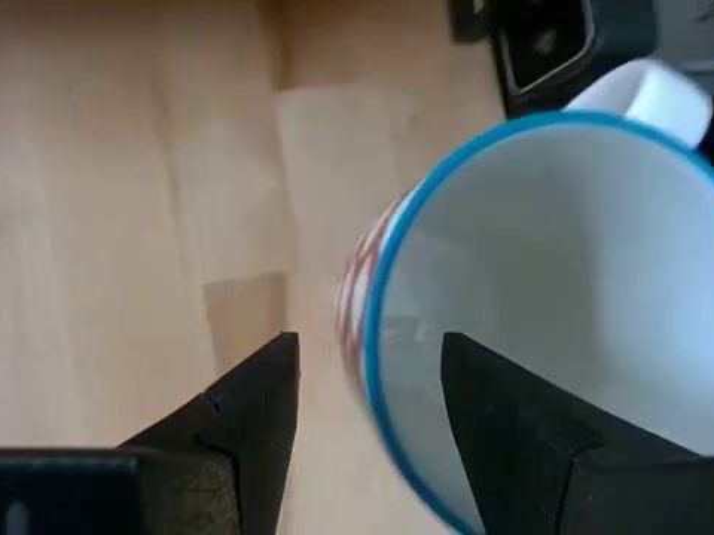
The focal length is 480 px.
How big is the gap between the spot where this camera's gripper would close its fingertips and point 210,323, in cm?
9.0

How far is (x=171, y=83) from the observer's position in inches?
7.00

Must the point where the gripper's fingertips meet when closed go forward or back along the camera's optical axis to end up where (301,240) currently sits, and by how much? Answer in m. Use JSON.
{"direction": "forward", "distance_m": 0.075}

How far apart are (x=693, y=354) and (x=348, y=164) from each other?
0.418ft

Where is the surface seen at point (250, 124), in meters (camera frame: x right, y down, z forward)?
(-0.041, -0.055, 0.183)

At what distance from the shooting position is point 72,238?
0.553 ft

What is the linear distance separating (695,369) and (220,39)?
0.599 feet

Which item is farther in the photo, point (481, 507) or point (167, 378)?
point (167, 378)

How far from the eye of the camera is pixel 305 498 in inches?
7.15

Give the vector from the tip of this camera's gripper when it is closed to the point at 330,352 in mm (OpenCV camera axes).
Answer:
(-15, 13, 76)

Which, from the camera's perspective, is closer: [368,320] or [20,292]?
[368,320]

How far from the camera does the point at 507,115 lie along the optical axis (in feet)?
0.666

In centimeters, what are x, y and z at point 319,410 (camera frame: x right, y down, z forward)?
(-1.5, 5.5, 18.4)

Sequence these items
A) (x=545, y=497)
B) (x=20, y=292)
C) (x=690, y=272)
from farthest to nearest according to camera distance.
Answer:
(x=20, y=292), (x=690, y=272), (x=545, y=497)

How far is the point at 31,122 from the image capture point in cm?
16.7

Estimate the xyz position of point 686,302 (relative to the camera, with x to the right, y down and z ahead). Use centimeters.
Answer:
(7.2, 0.8, 10.8)

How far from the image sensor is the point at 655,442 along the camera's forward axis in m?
0.063

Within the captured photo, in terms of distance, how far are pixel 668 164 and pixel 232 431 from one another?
3.76 inches

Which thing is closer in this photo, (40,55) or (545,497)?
(545,497)

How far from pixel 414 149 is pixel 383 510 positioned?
0.143 m

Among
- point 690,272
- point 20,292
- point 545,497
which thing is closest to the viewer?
point 545,497

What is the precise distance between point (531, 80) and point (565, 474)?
0.520 ft

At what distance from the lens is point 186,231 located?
17.7 centimetres

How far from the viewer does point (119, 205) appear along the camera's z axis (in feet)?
0.566

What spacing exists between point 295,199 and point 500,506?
13.3 centimetres

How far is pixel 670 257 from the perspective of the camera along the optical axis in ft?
0.354

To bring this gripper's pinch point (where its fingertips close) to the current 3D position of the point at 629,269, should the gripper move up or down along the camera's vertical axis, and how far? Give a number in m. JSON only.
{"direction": "up", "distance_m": 0.020}
